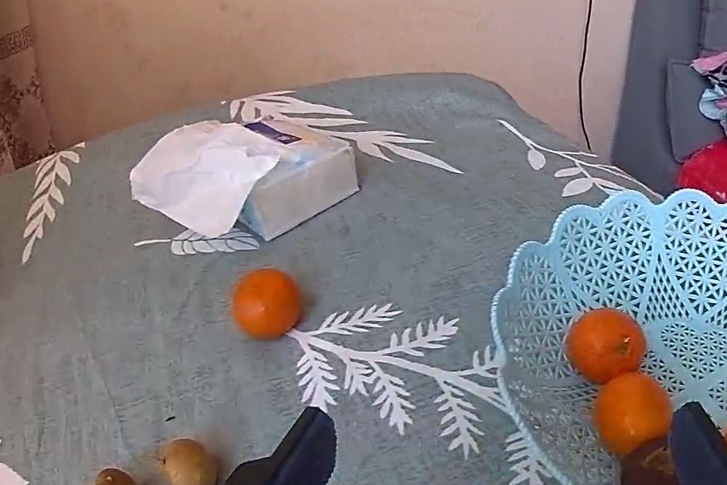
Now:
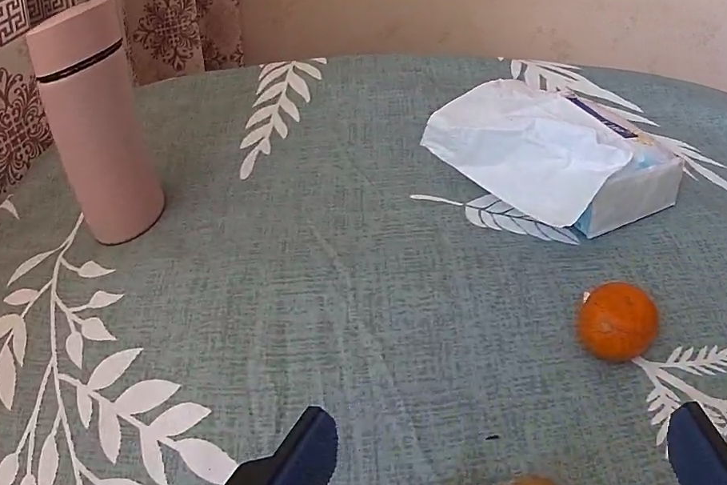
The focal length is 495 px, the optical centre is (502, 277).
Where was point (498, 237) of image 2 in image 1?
[192, 259]
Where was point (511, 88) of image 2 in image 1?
[193, 130]
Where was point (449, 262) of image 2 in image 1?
[152, 290]
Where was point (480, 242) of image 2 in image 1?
[177, 267]
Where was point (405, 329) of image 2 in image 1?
[116, 350]
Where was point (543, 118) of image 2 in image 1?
[211, 148]
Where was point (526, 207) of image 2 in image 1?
[204, 228]
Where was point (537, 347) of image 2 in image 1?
[209, 342]
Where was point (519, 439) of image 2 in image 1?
[189, 417]
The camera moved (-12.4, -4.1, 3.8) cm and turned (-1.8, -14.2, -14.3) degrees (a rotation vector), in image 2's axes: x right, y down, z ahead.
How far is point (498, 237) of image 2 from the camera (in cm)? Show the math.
In image 1: (192, 259)
Lens distortion: too large to triangulate
Estimated depth ≈ 29.9 cm
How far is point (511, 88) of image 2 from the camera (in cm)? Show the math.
In image 1: (193, 130)
Lens distortion: too large to triangulate
Estimated depth ≈ 31.2 cm
